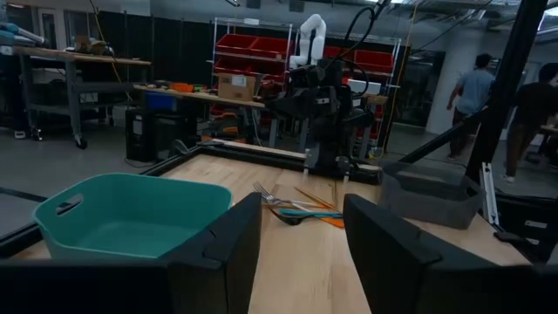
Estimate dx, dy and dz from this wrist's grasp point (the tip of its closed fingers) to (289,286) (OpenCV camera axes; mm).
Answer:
(0, 139, 241)

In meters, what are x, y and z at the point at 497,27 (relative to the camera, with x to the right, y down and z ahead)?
(3.586, -2.187, 4.620)

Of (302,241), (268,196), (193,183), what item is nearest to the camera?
(193,183)

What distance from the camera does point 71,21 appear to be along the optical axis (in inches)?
169.42

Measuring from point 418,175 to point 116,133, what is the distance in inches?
166.61

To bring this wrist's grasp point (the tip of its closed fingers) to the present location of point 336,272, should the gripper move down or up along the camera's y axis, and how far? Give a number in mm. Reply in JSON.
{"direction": "down", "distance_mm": 136}

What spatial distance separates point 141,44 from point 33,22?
139.3cm

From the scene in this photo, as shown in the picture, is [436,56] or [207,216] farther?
[436,56]

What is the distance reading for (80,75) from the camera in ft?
11.113

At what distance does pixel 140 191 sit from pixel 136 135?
301.5cm

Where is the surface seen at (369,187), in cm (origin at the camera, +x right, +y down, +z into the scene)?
(22.7, 7.0, 72.5)

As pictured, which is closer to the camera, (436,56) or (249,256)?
(249,256)

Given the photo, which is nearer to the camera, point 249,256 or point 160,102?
point 249,256

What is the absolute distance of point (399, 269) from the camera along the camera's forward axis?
6.7 cm

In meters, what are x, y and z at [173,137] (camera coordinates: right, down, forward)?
(-1.144, -0.237, 2.993)

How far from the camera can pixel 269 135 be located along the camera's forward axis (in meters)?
3.574

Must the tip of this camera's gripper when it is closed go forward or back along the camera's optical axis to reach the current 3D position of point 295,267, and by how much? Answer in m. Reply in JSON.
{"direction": "forward", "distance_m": 0.277}

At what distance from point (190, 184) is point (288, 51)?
13.281 feet

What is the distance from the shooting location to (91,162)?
9.584ft

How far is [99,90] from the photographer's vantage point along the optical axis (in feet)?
11.057

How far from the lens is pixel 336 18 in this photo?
4.942 m

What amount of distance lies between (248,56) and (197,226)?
4117 mm

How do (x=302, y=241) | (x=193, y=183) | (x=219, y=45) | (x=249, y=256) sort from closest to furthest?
(x=249, y=256), (x=193, y=183), (x=302, y=241), (x=219, y=45)

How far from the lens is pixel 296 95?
0.569m

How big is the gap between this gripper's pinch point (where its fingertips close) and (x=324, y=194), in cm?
55.1

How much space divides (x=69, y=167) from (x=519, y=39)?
3340 mm

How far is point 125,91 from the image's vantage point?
3640 mm
